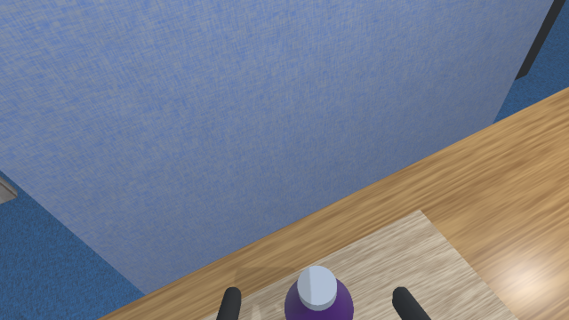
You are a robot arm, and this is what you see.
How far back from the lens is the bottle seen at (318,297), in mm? ~253 millimeters.
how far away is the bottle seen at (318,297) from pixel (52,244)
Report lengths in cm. ~163 centimeters.
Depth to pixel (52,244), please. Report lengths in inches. ~58 inches.
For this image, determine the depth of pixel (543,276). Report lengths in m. ~0.41 meters.
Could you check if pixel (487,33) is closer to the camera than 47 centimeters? No.
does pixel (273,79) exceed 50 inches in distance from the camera No.
